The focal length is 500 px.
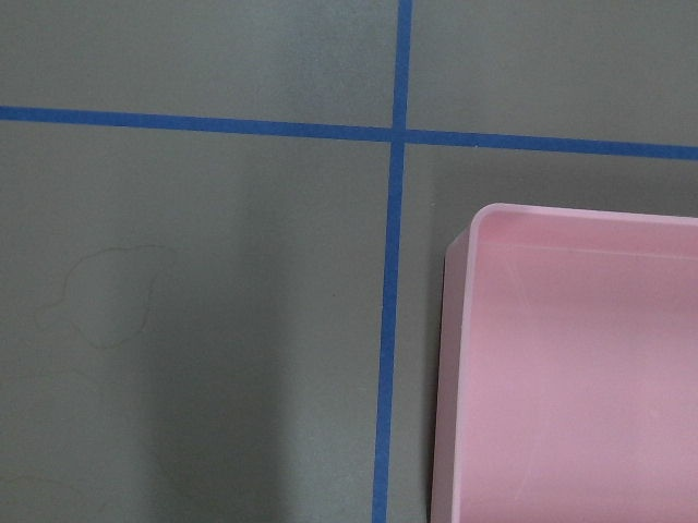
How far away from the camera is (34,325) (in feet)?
1.167

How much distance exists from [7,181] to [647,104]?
0.468m

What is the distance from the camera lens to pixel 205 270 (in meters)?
0.360

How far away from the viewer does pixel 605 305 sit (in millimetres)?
361

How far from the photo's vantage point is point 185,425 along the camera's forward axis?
35.5 centimetres

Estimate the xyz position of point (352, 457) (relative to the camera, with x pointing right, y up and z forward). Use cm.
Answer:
(0.2, -13.9, 35.6)

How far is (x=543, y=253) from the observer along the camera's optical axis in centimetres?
35.9

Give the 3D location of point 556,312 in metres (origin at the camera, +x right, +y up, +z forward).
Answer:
(0.147, -0.037, 0.360)

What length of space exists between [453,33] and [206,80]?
0.600 feet

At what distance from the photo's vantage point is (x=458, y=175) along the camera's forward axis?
0.366m

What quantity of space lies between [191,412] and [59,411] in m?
0.092

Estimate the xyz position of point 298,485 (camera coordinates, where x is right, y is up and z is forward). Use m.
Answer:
(-0.037, -0.159, 0.355)

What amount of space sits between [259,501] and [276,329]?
0.121 meters

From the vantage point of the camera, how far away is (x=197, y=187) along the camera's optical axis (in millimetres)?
361

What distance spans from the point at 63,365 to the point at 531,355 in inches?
13.03

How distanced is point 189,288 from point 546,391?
264mm

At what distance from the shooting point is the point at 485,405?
14.02 inches

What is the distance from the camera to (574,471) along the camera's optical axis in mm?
355
